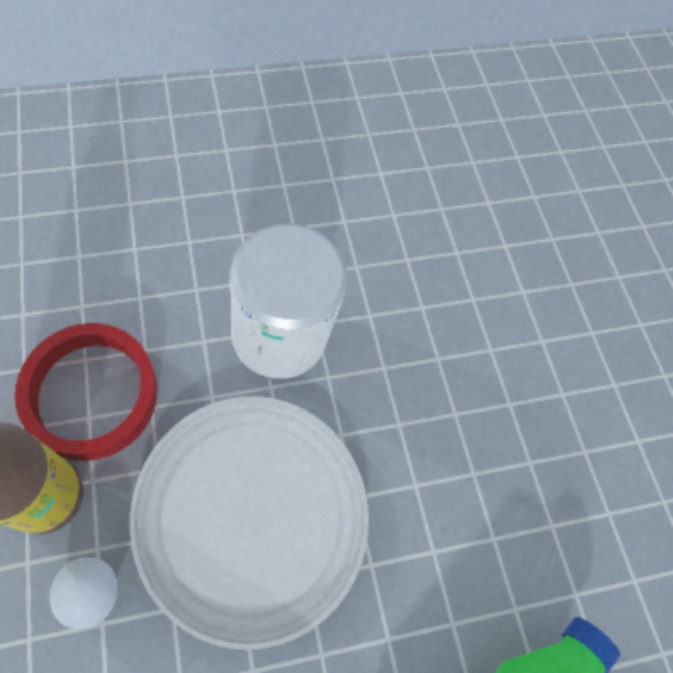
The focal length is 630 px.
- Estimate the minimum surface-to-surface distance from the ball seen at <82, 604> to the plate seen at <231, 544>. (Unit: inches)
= 0.5
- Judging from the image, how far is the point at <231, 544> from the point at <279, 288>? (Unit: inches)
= 7.0
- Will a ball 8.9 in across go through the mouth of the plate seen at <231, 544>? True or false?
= False.
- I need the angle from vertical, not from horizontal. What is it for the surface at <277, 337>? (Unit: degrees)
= 0
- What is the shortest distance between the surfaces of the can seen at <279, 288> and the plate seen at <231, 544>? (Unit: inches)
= 0.7
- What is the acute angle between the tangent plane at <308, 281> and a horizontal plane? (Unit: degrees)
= 0
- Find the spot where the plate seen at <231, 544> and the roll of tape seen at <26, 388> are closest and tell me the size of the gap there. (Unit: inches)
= 0.7
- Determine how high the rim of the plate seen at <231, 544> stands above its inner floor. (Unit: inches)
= 0.4
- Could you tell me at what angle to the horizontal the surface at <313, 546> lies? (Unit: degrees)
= 0
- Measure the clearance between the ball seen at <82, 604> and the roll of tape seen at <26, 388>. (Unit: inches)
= 2.5
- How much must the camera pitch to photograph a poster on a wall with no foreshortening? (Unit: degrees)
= 67
